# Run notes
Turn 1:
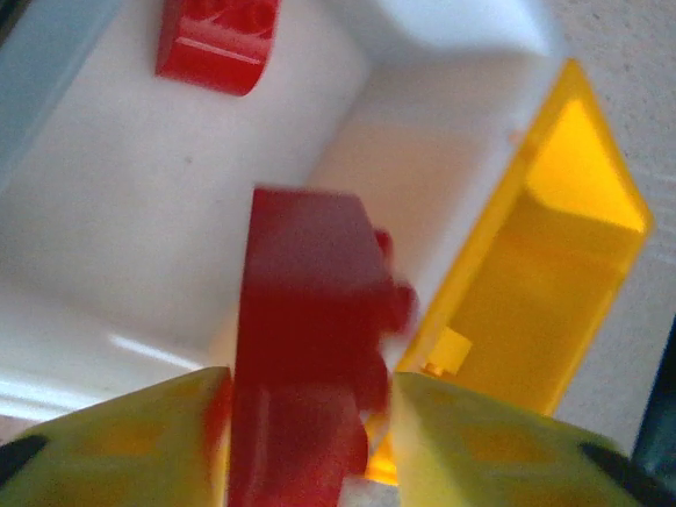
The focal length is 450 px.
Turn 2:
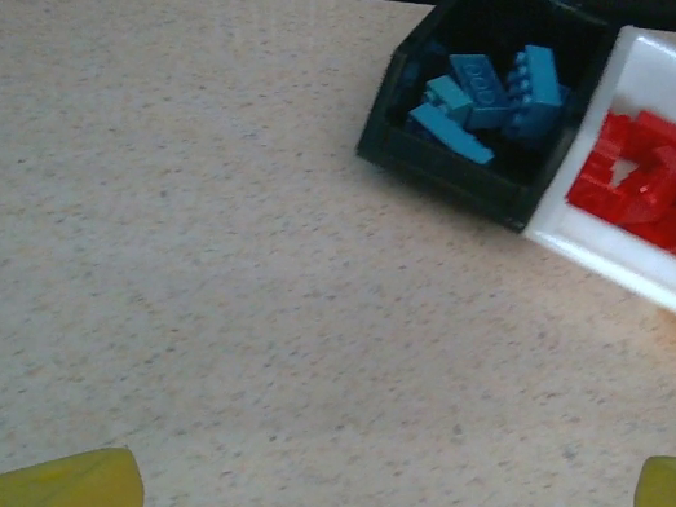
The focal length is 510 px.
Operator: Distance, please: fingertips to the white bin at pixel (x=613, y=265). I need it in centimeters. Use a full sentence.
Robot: The gap between the jaw tips and the white bin at pixel (x=613, y=265) is about 25.6 centimeters.
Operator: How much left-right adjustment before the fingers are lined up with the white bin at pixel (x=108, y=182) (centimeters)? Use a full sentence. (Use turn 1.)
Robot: The left-right offset of the white bin at pixel (x=108, y=182) with respect to the end effector is 6.7 centimeters to the left.
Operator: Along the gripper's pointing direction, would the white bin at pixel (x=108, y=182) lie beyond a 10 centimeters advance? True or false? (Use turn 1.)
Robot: False
